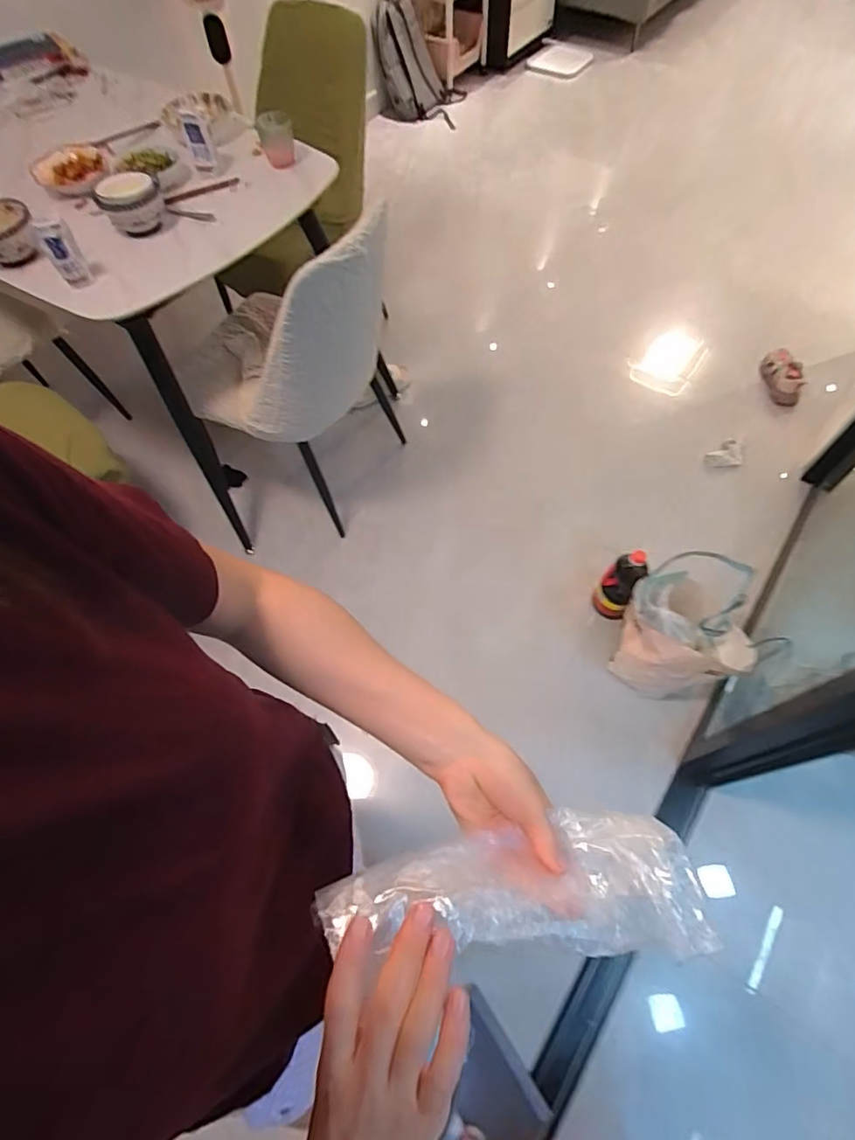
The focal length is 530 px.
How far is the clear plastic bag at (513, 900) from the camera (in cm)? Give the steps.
Edge pixels: (316, 895), (705, 901)
Actual span ≈ 26.1 cm
Apparent span = √((705 − 316)² + (901 − 895)²) = 389 px
Depth = focal length × actual span ÷ apparent span = 530 × 26.1 ÷ 389 = 35.6 cm
